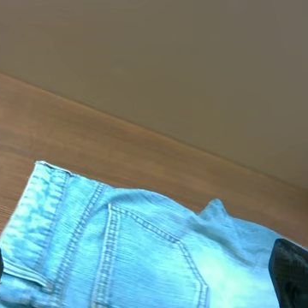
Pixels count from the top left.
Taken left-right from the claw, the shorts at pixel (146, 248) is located 1.1 centimetres right.
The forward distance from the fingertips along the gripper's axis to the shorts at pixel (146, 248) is 18.1 centimetres.
